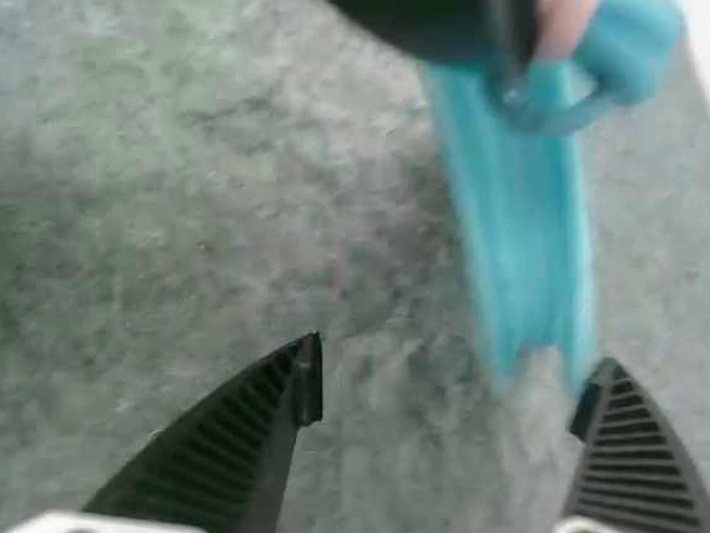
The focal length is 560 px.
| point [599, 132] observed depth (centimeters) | 35.6 |
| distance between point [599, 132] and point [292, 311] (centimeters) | 24.9 |
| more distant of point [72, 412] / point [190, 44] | point [190, 44] |
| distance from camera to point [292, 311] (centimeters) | 21.8 |
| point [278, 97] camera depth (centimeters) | 23.9 |
